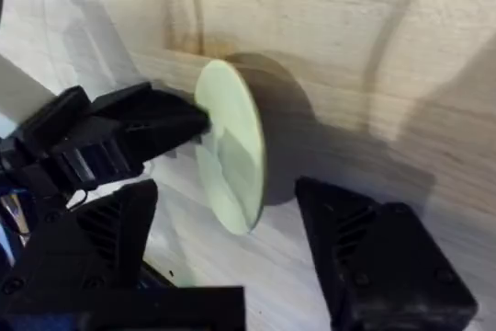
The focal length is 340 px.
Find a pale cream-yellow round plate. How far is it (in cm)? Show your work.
Pixel: (231, 153)
Edge pixels: (229, 63), (232, 231)
Apparent size = √((232 − 229)² + (231 − 63)²) = 168 px
Physical size ≈ 11.1 cm
Distance = focal length × physical size ÷ apparent size = 340 × 11.1 ÷ 168 = 22.5 cm
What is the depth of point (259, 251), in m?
0.28
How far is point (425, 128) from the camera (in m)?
0.16
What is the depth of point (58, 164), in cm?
23.3
